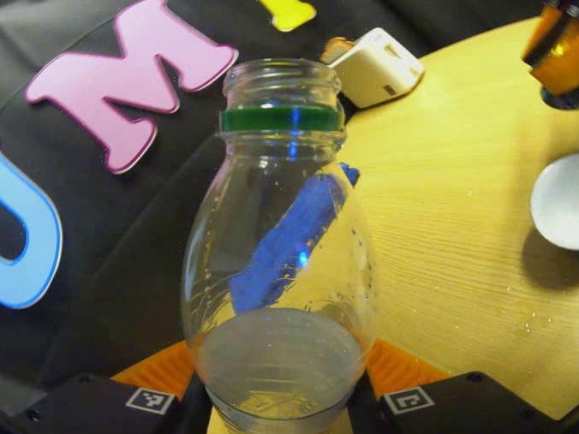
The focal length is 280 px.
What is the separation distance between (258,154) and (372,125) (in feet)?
1.922

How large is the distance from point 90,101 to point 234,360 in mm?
511

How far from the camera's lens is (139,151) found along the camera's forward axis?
40.7 centimetres

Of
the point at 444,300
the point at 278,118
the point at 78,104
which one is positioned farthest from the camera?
the point at 78,104

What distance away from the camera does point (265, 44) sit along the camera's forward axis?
1.597 ft

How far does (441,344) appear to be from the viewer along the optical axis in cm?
19.1

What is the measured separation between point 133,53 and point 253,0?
0.323 m

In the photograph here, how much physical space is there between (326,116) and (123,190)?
0.451 meters

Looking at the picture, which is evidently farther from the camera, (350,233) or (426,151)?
(426,151)

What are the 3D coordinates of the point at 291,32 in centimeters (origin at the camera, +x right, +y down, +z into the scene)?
(1.3, -47.4, 49.2)

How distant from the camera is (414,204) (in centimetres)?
33.9

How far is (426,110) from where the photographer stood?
0.450 m

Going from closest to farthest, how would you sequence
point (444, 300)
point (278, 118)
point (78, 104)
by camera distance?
1. point (278, 118)
2. point (444, 300)
3. point (78, 104)

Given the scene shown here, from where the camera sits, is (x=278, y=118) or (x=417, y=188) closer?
(x=278, y=118)

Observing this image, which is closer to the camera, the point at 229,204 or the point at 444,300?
the point at 229,204

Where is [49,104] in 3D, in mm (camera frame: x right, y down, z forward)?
(-429, -224, 307)

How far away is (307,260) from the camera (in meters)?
0.067

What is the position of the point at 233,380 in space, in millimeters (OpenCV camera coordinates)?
(-17, 59, 71)

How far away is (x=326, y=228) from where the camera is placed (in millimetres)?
69

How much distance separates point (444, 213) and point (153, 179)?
45.0 cm

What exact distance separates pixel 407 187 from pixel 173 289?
46.6 cm

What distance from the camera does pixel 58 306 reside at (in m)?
0.363

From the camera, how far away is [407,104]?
1.690 feet
